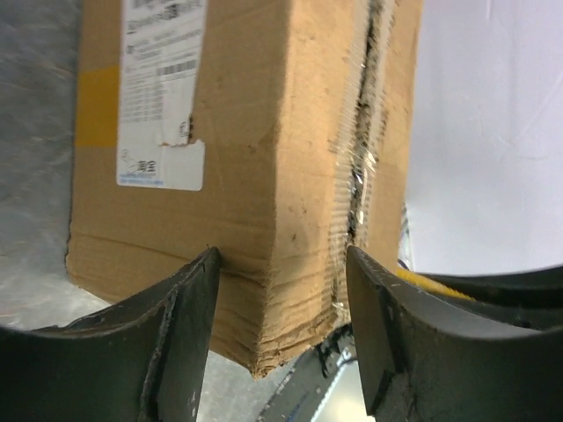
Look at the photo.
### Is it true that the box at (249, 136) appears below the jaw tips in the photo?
No

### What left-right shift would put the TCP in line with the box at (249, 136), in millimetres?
13 millimetres to the left

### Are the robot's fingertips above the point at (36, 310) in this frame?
Yes

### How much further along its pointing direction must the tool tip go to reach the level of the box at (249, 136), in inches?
About 1.4 inches

